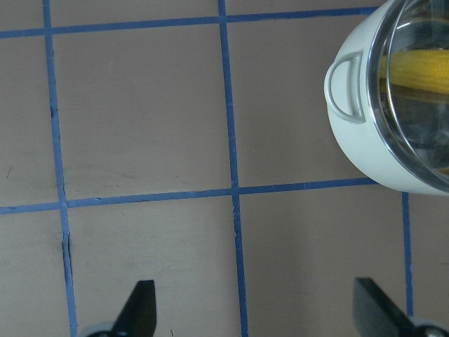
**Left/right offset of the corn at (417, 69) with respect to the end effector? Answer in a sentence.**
The horizontal offset in the image from the tool tip to the corn at (417, 69) is 8.0 inches right.

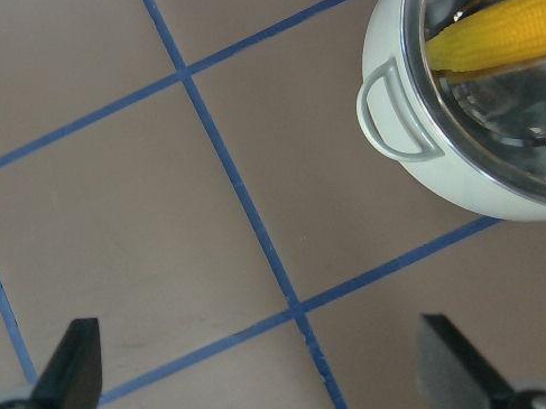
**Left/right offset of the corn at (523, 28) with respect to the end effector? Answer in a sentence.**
The horizontal offset in the image from the tool tip to the corn at (523, 28) is 8.2 inches right.

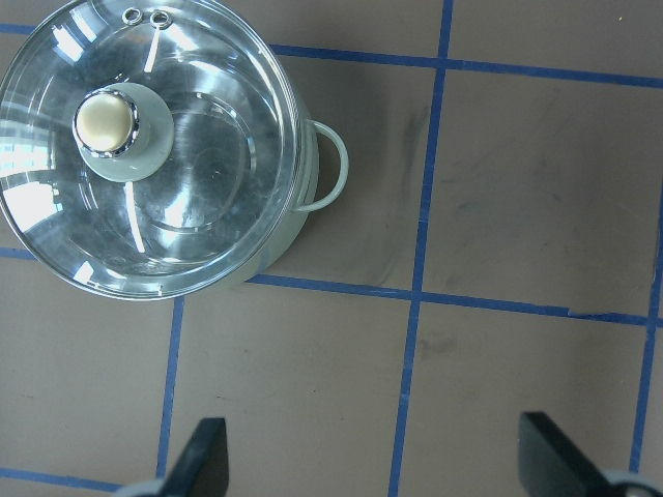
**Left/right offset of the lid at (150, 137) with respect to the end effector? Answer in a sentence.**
The horizontal offset in the image from the tool tip to the lid at (150, 137) is 5.4 inches left.

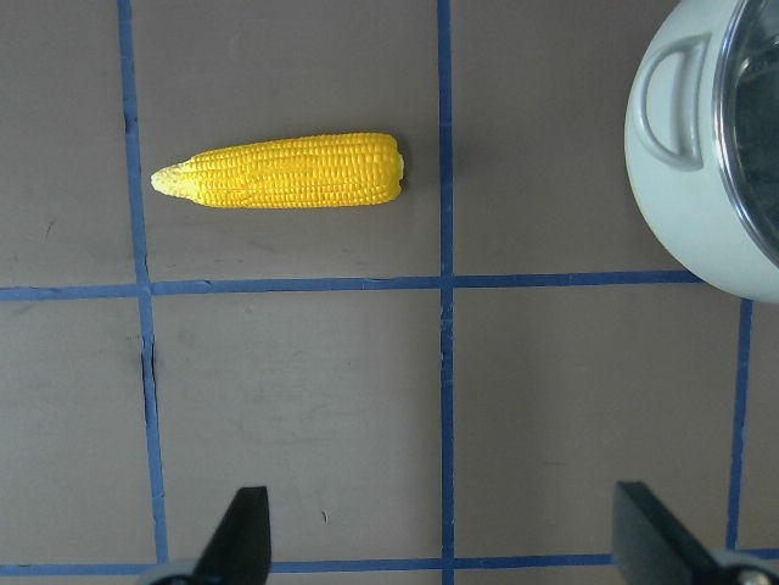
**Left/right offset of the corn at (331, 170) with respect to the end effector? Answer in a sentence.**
The horizontal offset in the image from the tool tip to the corn at (331, 170) is 2.2 inches left.

